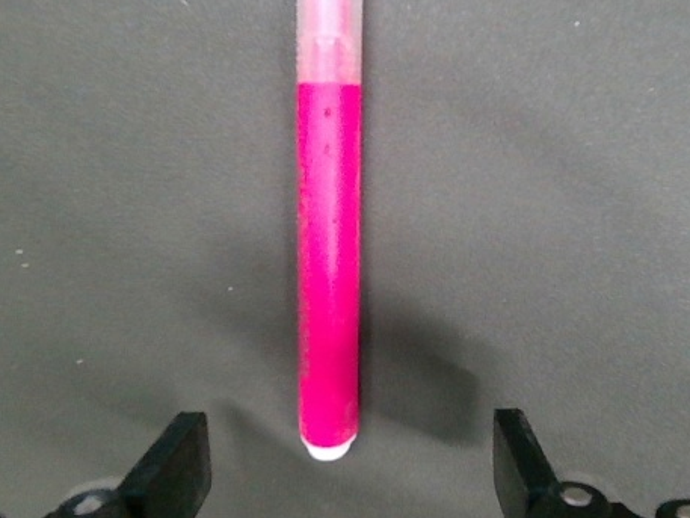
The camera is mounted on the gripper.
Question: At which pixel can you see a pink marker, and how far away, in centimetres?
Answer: (329, 260), 15 centimetres

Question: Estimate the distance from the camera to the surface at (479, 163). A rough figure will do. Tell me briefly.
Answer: It's about 15 centimetres away.

